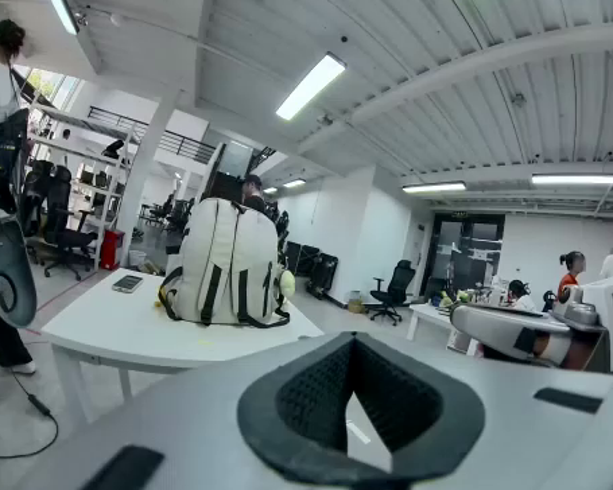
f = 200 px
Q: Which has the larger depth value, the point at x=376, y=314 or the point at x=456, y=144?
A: point at x=376, y=314
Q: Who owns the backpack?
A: Can't tell from the photo.
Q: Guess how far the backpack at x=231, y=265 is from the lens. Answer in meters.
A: 0.64
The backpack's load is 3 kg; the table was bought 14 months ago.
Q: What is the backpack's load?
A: 3 kg
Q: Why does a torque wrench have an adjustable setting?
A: It lets you tighten a fastener to a chosen torque without overtightening it.
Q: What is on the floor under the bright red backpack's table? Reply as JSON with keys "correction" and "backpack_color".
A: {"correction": "The backpack isn't red, and it sits on top of a white table.", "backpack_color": "off-white"}
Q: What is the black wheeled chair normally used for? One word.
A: Sitting
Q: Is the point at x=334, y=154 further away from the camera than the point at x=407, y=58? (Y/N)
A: Y
